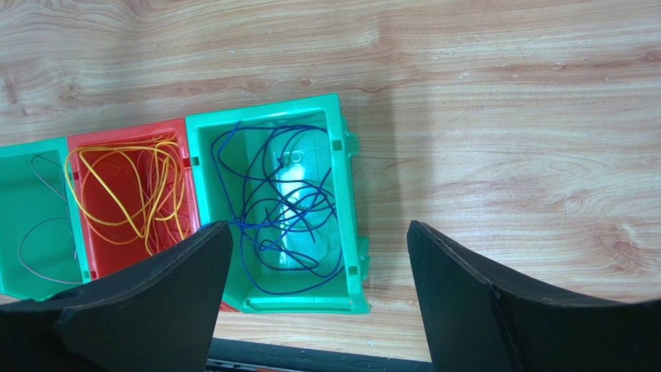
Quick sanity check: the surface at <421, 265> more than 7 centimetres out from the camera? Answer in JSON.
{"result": true}

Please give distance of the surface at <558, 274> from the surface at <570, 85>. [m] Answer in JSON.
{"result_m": 0.151}

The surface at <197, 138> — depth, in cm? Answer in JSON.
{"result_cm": 26.2}

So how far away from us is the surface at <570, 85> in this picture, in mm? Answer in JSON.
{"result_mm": 274}

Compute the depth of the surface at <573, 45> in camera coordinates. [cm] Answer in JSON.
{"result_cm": 27.0}

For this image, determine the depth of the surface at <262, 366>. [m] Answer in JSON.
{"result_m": 0.373}

